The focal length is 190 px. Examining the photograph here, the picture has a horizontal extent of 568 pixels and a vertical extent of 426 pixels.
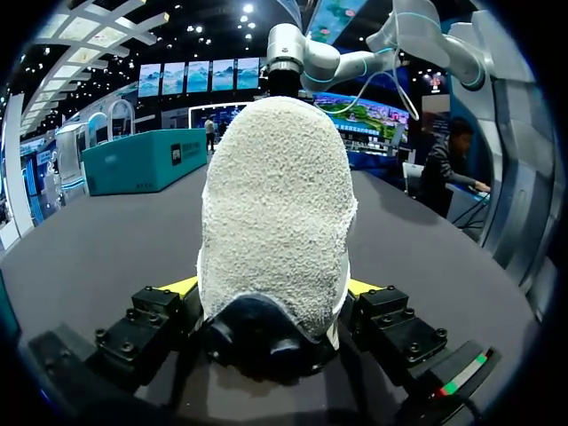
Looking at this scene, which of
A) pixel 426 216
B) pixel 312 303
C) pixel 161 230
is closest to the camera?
pixel 312 303

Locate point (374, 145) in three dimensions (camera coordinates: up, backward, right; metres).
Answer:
(0.983, -2.395, 1.419)

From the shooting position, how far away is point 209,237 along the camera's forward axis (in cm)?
6.6

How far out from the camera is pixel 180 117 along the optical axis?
438.0 centimetres

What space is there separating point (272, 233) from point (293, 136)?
3.4cm

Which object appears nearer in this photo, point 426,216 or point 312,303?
point 312,303

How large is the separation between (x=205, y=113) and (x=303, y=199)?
219.64 inches

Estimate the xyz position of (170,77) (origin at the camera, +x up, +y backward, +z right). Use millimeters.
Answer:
(3960, -3766, -3146)

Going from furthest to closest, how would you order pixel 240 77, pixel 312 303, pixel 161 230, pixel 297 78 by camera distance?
pixel 240 77 → pixel 297 78 → pixel 161 230 → pixel 312 303

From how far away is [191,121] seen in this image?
447.6 cm

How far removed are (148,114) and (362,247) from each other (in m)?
6.388

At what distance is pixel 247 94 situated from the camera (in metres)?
4.408

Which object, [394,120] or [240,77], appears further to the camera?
[240,77]

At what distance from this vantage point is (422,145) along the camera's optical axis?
9.618 ft

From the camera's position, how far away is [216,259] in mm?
65

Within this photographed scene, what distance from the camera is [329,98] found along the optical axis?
2.201 meters

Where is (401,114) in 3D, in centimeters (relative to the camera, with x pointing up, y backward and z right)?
(154.2, -216.9, 193.4)

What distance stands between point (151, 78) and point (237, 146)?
6.595m

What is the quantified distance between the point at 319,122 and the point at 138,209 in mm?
345

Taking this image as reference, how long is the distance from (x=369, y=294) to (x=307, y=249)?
0.040m

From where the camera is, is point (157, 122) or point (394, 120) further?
point (157, 122)

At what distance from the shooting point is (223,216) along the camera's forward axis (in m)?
0.065

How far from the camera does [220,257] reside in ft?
0.212
